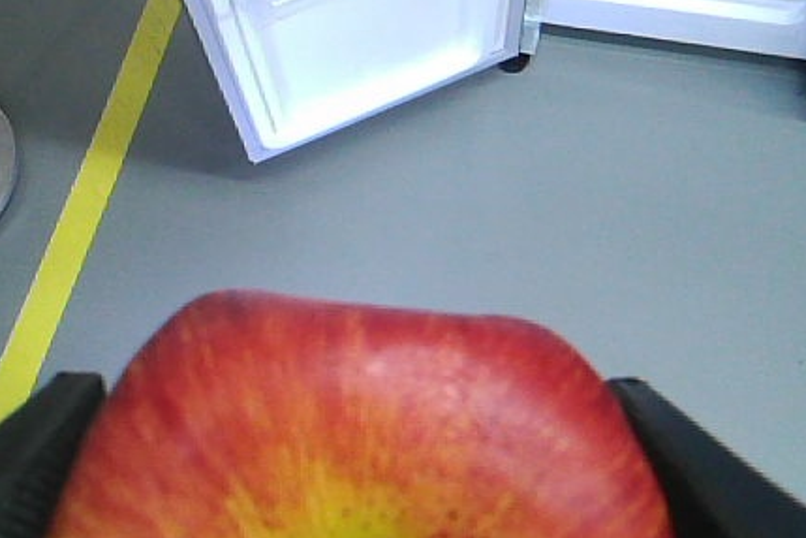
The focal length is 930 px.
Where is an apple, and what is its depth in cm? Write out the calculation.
Pixel: (325, 495)
Endpoints: (64, 491), (660, 491)
Size in the image = 660 − 64 = 596 px
Actual size ≈ 5.9 cm
Depth = focal length × actual size ÷ size in the image = 930 × 5.9 ÷ 596 = 9.2 cm
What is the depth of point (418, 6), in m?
1.040
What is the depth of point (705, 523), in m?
0.088
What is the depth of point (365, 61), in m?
1.086
